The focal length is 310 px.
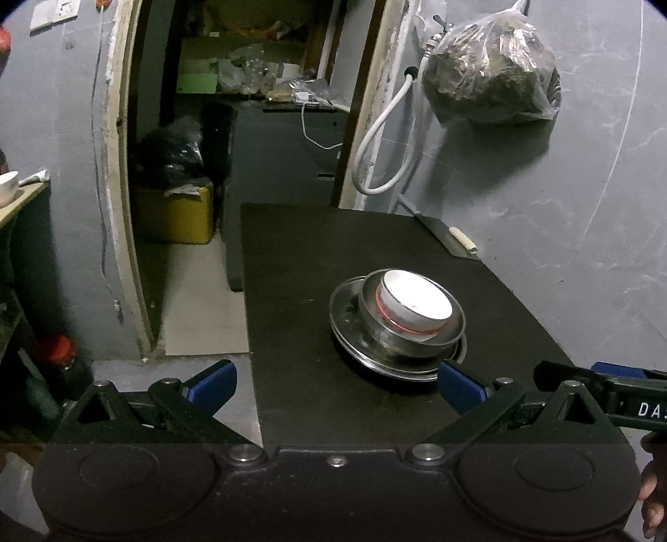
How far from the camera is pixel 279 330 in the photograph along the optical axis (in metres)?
0.35

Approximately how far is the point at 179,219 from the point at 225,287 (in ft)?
1.64

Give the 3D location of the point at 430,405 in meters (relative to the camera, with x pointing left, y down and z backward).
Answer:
(-0.098, 0.125, -0.301)

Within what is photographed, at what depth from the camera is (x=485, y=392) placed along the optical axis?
99 mm

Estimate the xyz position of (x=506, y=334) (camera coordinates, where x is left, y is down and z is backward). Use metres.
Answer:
(-0.260, 0.075, -0.427)

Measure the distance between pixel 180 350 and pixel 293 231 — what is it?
877 mm

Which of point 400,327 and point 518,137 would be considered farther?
point 518,137

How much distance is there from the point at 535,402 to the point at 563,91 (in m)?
0.58

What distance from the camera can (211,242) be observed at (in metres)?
1.77

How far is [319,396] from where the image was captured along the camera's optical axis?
288mm

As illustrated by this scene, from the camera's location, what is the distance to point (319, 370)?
31.5 cm

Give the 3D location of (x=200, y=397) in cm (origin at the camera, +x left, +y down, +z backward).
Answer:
(5.1, 4.2, -10.4)

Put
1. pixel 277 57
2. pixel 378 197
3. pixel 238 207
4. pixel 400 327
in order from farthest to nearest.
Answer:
pixel 277 57 > pixel 238 207 > pixel 378 197 > pixel 400 327

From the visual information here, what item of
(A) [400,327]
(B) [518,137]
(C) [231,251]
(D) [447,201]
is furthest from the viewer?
(C) [231,251]

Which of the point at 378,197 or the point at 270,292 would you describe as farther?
the point at 378,197

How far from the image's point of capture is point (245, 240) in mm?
487

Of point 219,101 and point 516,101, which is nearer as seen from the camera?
point 516,101

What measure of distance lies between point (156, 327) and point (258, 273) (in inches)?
37.93

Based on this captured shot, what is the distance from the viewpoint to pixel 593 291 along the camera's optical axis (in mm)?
373

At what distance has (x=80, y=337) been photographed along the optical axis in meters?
0.88

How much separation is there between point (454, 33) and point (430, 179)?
41.2 centimetres

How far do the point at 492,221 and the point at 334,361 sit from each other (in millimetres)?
467

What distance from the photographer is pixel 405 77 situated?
0.71 meters
